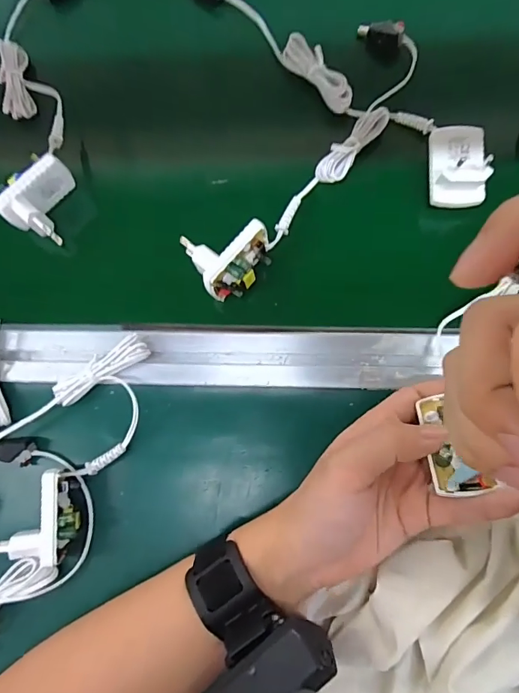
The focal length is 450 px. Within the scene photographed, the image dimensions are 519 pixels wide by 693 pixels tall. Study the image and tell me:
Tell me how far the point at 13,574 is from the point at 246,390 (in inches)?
7.87

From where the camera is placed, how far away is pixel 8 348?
36.3cm

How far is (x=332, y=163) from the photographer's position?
1.148ft

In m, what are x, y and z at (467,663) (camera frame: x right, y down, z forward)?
(0.111, 0.168, 0.237)

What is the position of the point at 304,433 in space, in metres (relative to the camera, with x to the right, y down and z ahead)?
(0.034, 0.064, 0.334)

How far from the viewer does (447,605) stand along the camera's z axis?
0.248 m

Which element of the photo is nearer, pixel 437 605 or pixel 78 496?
pixel 437 605

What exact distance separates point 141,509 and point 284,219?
24.1 cm

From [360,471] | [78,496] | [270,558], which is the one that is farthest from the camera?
[78,496]

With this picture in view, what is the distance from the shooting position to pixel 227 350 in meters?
0.347

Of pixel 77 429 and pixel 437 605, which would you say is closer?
pixel 437 605

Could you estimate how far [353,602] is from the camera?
27.7 cm

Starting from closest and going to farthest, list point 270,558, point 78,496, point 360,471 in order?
point 360,471 → point 270,558 → point 78,496

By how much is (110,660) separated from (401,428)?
207 mm

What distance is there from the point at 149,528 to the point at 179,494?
31 millimetres

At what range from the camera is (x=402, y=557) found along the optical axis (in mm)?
273

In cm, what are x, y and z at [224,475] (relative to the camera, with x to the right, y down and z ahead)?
(-2.6, 9.6, 33.9)

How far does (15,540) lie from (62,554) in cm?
3.6

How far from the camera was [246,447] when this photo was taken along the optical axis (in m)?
0.339

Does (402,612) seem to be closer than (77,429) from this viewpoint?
Yes

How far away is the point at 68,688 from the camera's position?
0.830ft

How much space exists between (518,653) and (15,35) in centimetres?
61.8

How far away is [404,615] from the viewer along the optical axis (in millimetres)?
253
